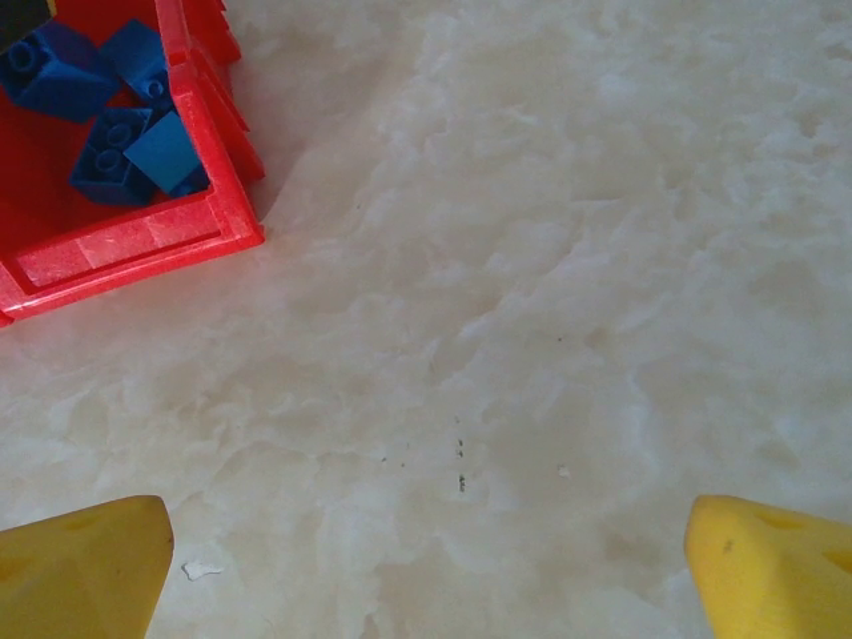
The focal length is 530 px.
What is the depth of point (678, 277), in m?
0.229
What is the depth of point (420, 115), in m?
0.279
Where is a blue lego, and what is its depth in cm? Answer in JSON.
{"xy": [104, 176], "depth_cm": 26.4}
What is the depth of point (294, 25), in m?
0.314
